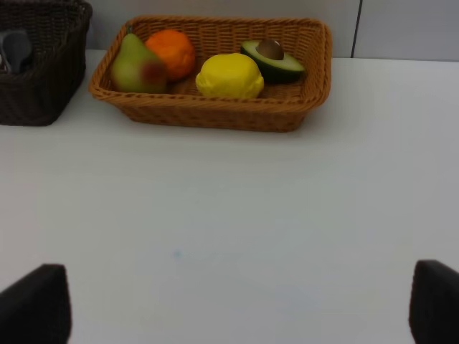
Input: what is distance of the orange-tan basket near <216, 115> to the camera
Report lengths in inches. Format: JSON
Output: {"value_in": 21.0}
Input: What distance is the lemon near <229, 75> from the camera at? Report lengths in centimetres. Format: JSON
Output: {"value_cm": 53.1}
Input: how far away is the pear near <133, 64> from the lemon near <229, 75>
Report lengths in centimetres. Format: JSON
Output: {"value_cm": 12.0}
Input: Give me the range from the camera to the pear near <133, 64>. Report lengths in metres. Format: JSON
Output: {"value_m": 0.535}
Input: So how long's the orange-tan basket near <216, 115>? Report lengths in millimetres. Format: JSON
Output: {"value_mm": 294}
